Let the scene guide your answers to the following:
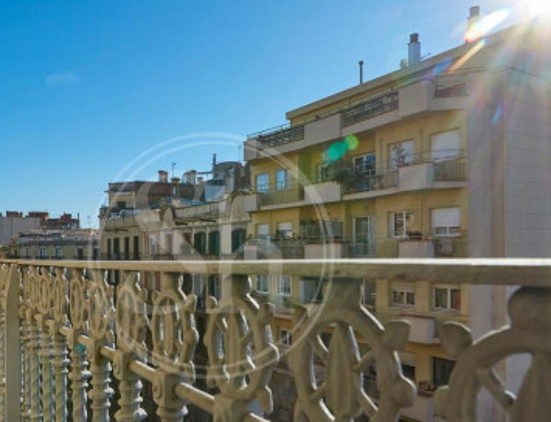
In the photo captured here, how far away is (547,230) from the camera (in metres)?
16.2

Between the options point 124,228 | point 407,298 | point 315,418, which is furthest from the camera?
point 124,228

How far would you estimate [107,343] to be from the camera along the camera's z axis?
5.23ft

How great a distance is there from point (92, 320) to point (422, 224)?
15028 millimetres

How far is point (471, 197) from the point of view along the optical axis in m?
15.1

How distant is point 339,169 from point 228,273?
17.5m

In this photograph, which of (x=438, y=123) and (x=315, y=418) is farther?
(x=438, y=123)

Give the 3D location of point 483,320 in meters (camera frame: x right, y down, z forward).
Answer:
(4.86, 2.62, 13.31)

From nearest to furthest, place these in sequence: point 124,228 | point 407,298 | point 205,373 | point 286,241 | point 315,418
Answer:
point 315,418
point 205,373
point 407,298
point 286,241
point 124,228

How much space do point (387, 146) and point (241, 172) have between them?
36.7 feet

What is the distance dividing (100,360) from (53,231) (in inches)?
1548

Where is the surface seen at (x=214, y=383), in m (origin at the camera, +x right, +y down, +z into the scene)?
(-0.12, 0.35, 1.07)

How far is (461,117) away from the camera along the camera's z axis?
15.4 meters

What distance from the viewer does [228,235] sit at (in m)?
23.2

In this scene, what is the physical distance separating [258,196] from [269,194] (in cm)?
45

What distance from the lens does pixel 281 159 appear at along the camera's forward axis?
21575 millimetres

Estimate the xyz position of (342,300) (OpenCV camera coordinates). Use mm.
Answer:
(92, 127, 770)

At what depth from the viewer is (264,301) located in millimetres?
963

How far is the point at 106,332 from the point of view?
5.22 feet

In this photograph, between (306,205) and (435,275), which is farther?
(306,205)

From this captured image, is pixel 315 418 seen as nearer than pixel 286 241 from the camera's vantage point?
Yes

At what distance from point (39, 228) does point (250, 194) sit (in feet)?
90.6

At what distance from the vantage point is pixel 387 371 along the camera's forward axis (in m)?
0.67
